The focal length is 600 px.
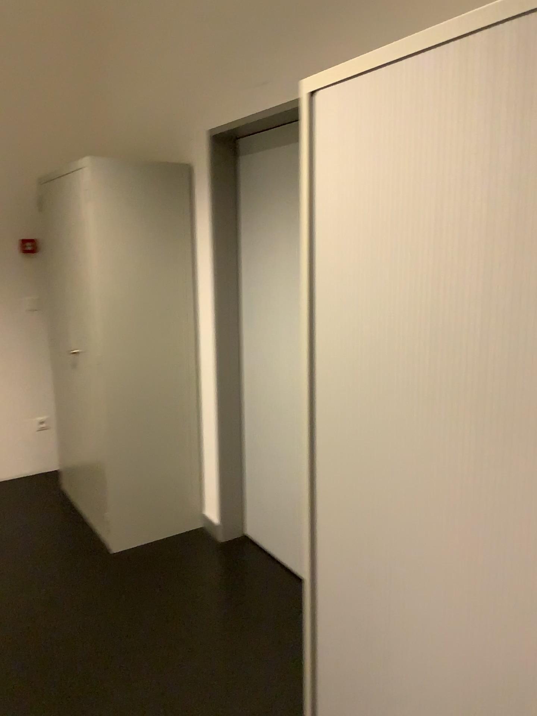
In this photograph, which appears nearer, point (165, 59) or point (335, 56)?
point (335, 56)

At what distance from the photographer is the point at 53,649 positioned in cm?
223

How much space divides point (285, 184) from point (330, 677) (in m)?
1.81

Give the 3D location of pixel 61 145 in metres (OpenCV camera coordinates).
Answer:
(-1.32, -1.31, 3.83)

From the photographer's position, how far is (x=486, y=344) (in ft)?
3.55

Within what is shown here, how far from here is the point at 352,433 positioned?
1443 mm

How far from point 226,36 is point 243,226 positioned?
2.64 feet

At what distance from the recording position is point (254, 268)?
277 cm

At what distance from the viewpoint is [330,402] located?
1.50 metres

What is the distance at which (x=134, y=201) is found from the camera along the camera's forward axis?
279 cm

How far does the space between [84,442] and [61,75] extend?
2321mm

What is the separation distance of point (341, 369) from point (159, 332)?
5.47ft

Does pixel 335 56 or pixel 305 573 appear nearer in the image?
pixel 305 573

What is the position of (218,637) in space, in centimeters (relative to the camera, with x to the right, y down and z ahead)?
(-19, 111, 230)

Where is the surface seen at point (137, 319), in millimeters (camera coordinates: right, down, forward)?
(-629, -151, 2877)

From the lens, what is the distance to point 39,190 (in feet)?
11.9

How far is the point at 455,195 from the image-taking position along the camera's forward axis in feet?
3.63

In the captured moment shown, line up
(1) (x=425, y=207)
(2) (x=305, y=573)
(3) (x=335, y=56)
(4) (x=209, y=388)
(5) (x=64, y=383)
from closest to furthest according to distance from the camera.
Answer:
(1) (x=425, y=207), (2) (x=305, y=573), (3) (x=335, y=56), (4) (x=209, y=388), (5) (x=64, y=383)

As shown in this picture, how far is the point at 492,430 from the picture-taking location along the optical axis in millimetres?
1091

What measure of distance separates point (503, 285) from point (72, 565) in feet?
8.18

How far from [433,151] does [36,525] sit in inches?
115

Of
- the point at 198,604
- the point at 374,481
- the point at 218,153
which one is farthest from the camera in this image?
the point at 218,153
